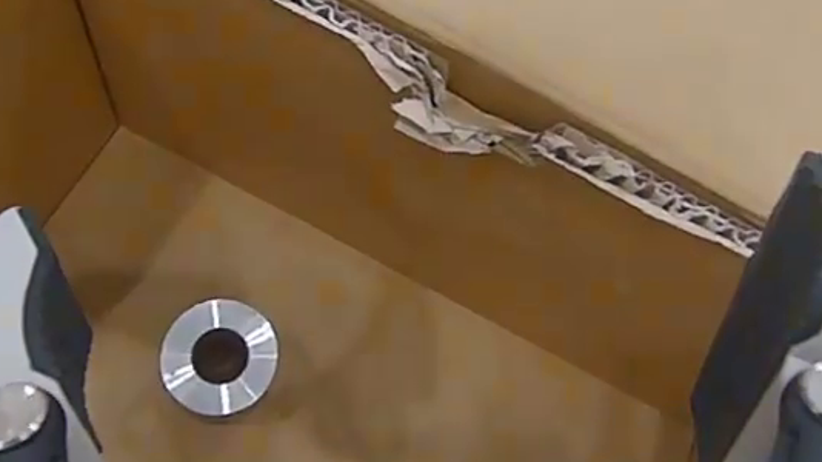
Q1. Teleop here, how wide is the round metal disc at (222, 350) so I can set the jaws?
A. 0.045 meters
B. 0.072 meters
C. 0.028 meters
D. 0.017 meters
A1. A.

